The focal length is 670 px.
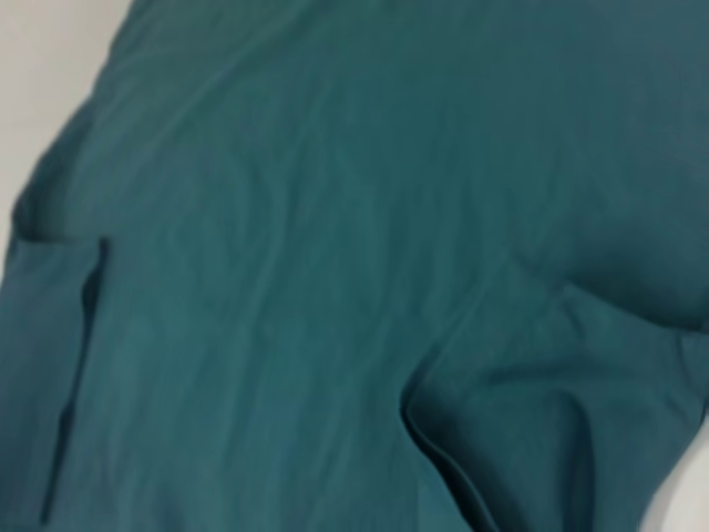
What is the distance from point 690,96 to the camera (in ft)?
0.94

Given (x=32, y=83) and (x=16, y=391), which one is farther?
(x=32, y=83)

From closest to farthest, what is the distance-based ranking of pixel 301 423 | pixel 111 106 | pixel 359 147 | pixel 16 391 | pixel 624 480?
pixel 624 480 < pixel 301 423 < pixel 359 147 < pixel 16 391 < pixel 111 106

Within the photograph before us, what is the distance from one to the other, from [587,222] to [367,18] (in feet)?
0.70

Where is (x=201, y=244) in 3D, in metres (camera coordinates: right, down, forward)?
(-0.099, -0.015, 0.413)

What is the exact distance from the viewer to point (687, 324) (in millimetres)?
250

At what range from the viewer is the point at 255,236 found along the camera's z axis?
391 millimetres

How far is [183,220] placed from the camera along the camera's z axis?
0.43 m

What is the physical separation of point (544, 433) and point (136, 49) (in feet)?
1.52

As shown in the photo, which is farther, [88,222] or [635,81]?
[88,222]

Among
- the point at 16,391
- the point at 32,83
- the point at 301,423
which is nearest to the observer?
the point at 301,423

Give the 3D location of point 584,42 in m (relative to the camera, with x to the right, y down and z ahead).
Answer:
(0.108, -0.110, 0.329)

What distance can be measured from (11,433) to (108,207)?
161 millimetres

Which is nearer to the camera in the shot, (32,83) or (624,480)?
(624,480)

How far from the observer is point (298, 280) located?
0.36 meters

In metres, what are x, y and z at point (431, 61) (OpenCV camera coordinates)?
(0.039, -0.116, 0.377)

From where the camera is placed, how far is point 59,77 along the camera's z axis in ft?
2.01

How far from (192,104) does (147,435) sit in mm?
236

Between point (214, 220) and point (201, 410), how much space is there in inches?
4.77

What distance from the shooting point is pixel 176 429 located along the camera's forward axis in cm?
36.0

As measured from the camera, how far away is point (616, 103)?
1.001 feet

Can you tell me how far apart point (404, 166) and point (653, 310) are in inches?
5.84

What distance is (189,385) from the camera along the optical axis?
368 millimetres
